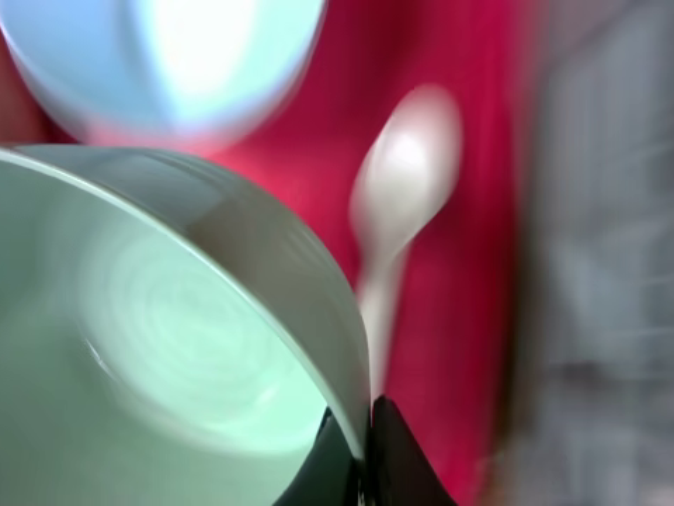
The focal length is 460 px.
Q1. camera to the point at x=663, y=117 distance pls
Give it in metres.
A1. Its depth is about 0.171 m.

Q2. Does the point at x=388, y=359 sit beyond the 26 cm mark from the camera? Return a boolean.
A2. False

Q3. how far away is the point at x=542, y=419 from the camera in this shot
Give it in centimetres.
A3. 20.0 cm from the camera.

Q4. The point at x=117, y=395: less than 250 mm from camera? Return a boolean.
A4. True

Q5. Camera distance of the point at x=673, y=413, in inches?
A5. About 7.5 in from the camera.

